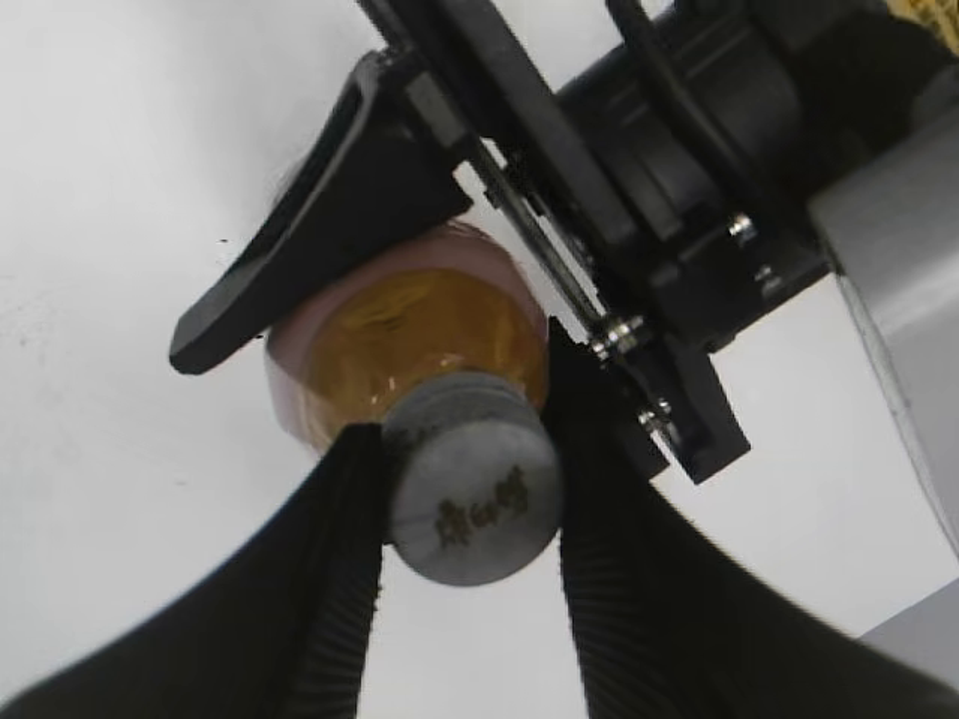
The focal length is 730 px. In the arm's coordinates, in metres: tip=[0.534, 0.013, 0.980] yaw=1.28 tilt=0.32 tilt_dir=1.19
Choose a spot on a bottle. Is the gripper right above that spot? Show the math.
Bottle: at (424, 345)
Spot straight below the gripper: (476, 485)
Error right in the picture ≈ -0.002 m
Error up in the picture ≈ 0.016 m
Picture right, in the arm's axes = (cos(yaw), sin(yaw)) = (cos(1.28), sin(1.28)) = (0.287, 0.958)
Picture up, in the arm's axes = (-sin(yaw), cos(yaw)) = (-0.958, 0.287)
Move = error right × picture right + error up × picture up = -0.002 × (0.287, 0.958) + 0.016 × (-0.958, 0.287) = (-0.016, 0.003) m
Goal = tip + move = (0.534, 0.013) + (-0.016, 0.003) = (0.518, 0.016) m
Length of the move = √((-0.016)² + 0.003²) = 0.016 m
Lined up (within 0.02 m)? 0.016 < 0.02, so yes
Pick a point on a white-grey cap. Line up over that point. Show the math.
White-grey cap: at (477, 493)
Spot straight below the gripper: (476, 485)
Error right in the picture ≈ -0.004 m
Error up in the picture ≈ 0.008 m
Picture right, in the arm's axes = (cos(yaw), sin(yaw)) = (cos(1.28), sin(1.28)) = (0.287, 0.958)
Picture up, in the arm's axes = (-sin(yaw), cos(yaw)) = (-0.958, 0.287)
Move = error right × picture right + error up × picture up = -0.004 × (0.287, 0.958) + 0.008 × (-0.958, 0.287) = (-0.009, -0.002) m
Goal = tip + move = (0.534, 0.013) + (-0.009, -0.002) = (0.525, 0.011) m
Length of the move = √((-0.009)² + (-0.002)²) = 0.009 m
Lined up before moving (within 0.02 m)? 0.009 < 0.02, so yes
